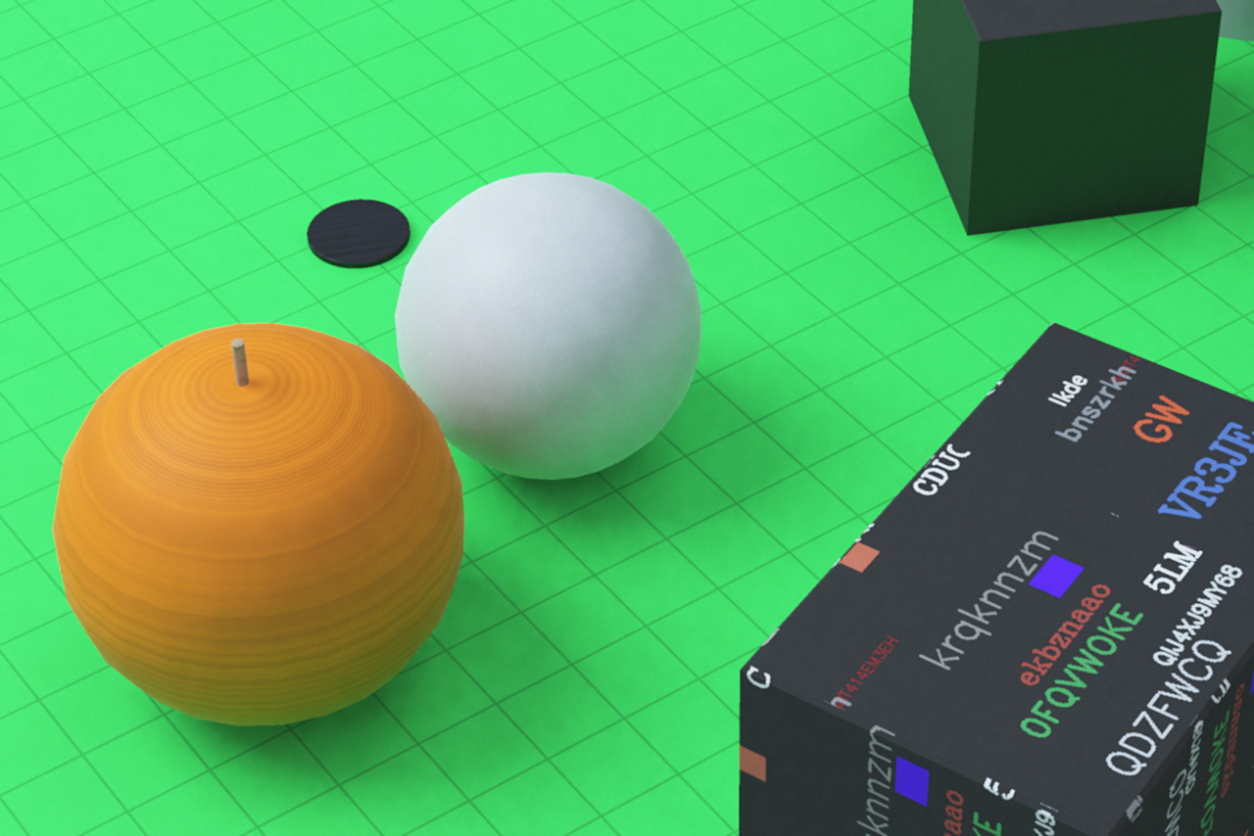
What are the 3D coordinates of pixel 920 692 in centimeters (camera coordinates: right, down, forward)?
(4.0, 3.8, 45.5)

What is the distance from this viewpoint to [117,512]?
0.637 meters

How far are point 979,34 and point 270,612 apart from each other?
231mm

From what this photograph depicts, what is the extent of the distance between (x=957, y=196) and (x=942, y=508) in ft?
1.066

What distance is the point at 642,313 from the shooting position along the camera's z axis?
0.695 metres

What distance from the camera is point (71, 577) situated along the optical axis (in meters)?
0.651

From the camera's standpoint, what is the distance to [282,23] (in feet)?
2.843

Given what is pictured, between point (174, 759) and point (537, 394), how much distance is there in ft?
0.347

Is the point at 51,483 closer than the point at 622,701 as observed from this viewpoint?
No

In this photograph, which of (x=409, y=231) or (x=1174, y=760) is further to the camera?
(x=409, y=231)

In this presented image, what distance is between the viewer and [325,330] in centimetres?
77.3

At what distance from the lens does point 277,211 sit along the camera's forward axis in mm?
807

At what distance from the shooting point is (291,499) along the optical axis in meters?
0.631

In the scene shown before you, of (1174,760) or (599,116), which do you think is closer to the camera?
(1174,760)

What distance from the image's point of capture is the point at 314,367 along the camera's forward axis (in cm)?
65.0

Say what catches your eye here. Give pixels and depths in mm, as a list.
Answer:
- cube (1064, 105): 773 mm
- ball (549, 325): 688 mm

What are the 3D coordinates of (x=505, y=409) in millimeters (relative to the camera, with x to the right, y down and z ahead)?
(-26, -2, 695)

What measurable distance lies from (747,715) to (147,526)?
0.201 m
